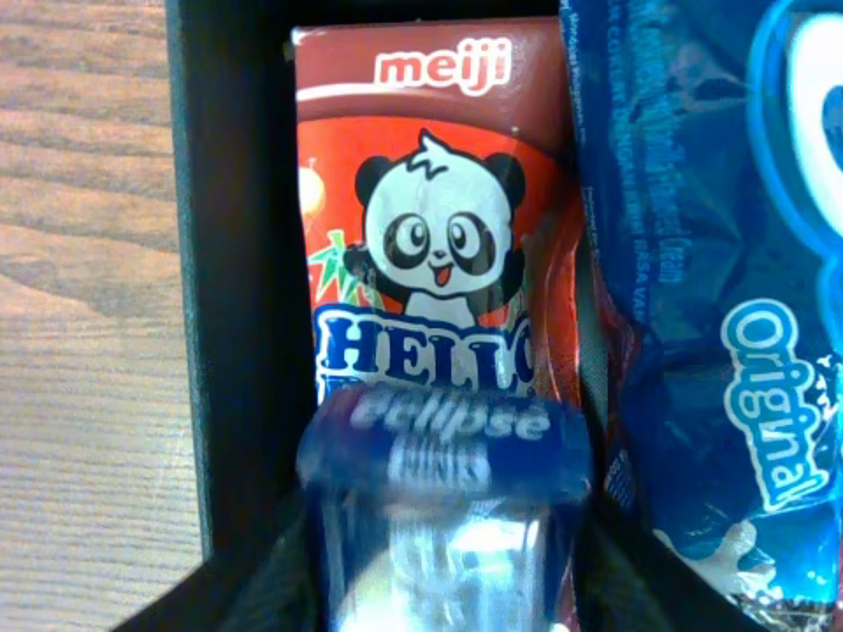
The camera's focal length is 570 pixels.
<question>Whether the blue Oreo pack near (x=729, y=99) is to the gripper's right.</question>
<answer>Yes</answer>
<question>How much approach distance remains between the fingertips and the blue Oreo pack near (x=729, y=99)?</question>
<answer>~0.6 cm</answer>
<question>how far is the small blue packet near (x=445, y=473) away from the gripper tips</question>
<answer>~2.5 cm</answer>
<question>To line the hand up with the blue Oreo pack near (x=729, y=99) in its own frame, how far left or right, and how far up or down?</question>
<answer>Right by 3.7 cm, up by 6.5 cm</answer>
